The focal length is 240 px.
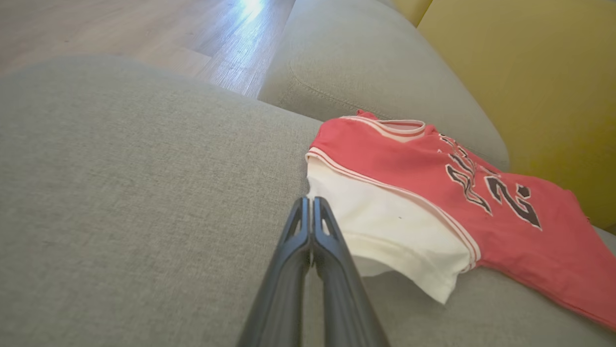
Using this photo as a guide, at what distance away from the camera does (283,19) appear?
169.2 cm

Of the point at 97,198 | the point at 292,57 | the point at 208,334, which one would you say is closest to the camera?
the point at 208,334

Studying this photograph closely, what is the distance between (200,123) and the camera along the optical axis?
0.21 metres

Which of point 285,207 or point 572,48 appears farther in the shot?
point 572,48

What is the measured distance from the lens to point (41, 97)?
0.18 meters

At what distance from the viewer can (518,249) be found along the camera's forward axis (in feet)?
0.64

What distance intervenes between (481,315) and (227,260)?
17.8 centimetres

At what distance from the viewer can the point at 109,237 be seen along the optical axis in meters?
0.13

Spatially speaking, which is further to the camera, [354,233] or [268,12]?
[268,12]

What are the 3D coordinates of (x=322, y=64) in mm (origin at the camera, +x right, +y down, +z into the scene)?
(27, -202, 453)

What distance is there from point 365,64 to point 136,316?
1.710 feet

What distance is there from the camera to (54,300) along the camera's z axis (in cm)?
10.1

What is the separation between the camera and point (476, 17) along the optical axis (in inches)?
33.26

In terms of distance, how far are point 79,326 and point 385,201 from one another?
0.18 m

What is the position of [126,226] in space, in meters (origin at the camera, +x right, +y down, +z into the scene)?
(-0.102, 0.030, 0.133)

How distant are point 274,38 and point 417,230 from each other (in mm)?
1518

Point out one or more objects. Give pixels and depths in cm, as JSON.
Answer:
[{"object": "white sleeve", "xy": [389, 227], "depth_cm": 15.7}]

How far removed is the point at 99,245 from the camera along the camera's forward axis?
0.12 metres
